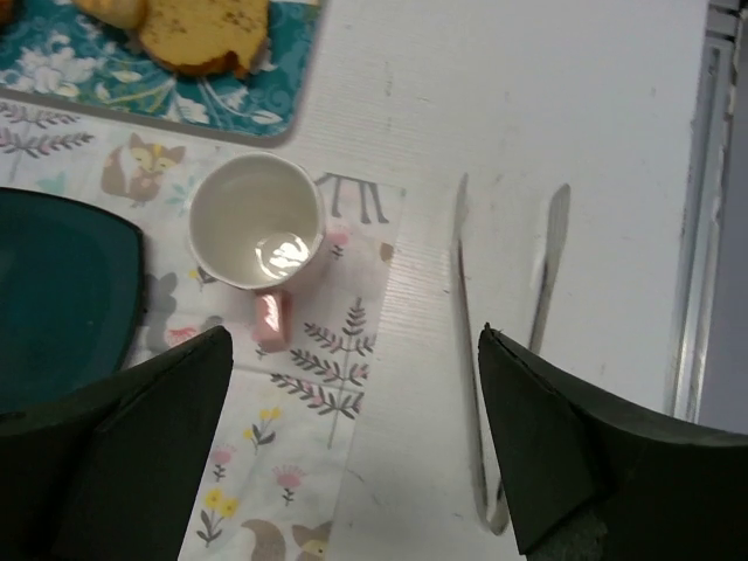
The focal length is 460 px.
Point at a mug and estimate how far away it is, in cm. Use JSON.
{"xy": [258, 209], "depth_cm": 28.4}
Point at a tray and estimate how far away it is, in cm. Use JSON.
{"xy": [59, 53], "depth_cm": 39.7}
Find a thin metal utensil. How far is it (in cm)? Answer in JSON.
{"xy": [497, 523], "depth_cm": 35.1}
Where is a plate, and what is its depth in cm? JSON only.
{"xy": [71, 256], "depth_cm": 35.5}
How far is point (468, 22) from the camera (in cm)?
41.9
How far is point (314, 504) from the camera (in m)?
0.348
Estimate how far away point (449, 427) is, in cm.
36.1
